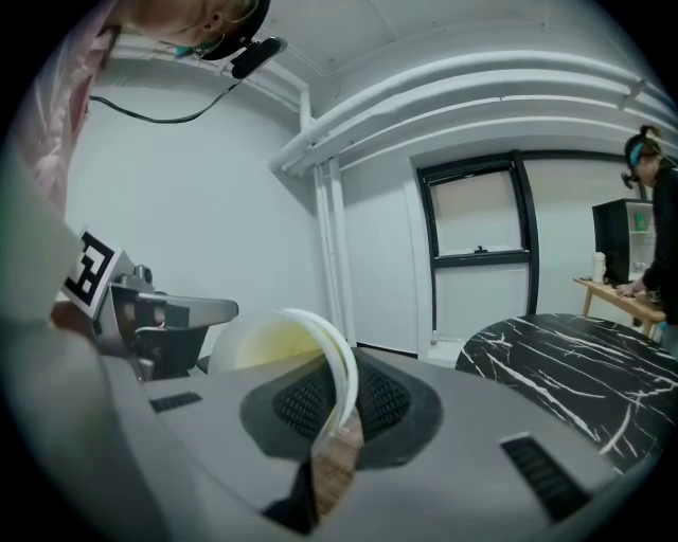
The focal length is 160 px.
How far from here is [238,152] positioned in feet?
3.584

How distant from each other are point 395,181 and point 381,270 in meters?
0.771

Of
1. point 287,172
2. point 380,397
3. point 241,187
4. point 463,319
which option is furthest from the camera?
point 287,172

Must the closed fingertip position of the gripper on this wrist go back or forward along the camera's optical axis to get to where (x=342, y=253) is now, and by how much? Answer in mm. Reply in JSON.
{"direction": "forward", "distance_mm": 1242}

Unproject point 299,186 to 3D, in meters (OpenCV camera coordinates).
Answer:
(-0.483, -0.892, 1.606)

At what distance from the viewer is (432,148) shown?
38.48 inches

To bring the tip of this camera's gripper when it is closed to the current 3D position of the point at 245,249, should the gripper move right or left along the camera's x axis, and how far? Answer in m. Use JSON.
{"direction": "left", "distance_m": 0.786}

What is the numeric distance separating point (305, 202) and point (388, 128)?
1088 mm

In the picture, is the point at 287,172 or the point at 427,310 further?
the point at 287,172

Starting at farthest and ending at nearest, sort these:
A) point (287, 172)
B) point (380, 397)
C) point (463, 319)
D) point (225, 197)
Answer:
1. point (287, 172)
2. point (463, 319)
3. point (225, 197)
4. point (380, 397)

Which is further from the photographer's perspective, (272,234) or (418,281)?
(272,234)

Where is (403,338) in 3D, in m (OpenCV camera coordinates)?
(0.547, 0.642, 1.350)

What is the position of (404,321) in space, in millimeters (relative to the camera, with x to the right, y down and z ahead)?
(537, 470, 1328)

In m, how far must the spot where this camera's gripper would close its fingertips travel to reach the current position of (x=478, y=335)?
0.646

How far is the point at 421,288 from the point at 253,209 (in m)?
1.550

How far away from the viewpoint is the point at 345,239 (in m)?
1.354

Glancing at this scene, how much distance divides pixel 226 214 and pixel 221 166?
0.427m

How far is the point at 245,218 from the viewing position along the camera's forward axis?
1.175 m

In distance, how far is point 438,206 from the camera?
1.306 meters

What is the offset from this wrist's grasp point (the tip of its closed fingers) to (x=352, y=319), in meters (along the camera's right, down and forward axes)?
(0.087, 0.410, 1.308)

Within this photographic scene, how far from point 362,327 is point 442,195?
150.6 cm

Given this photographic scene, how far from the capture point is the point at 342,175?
4.895 ft

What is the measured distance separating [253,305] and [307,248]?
785mm

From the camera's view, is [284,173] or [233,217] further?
[284,173]

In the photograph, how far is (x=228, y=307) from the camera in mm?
151

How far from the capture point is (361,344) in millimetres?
1626

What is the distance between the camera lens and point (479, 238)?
113.7 cm
